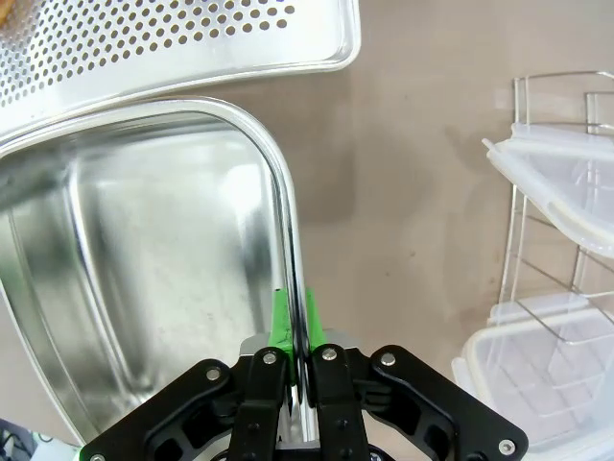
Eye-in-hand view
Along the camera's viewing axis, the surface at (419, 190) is 26.3 centimeters out.
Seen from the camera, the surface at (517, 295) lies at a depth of 28.6 centimeters.
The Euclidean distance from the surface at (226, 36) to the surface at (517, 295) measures 33.4 centimeters.
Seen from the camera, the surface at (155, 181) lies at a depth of 23.6 centimeters.
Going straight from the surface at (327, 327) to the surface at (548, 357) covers 25.5 centimeters.
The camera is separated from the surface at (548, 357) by 30.6 centimeters.
